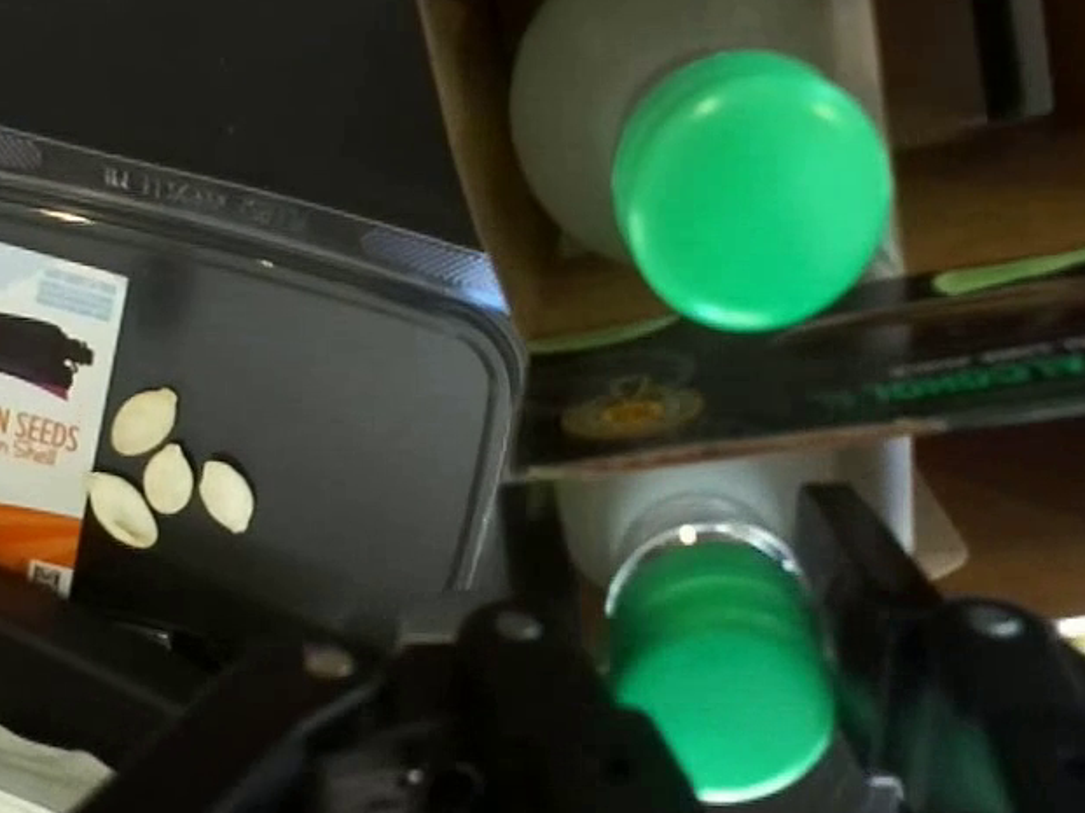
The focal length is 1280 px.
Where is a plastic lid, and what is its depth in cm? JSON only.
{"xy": [748, 161], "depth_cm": 12.9}
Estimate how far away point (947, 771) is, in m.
0.112
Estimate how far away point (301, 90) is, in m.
0.283
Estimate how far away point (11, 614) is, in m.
0.295
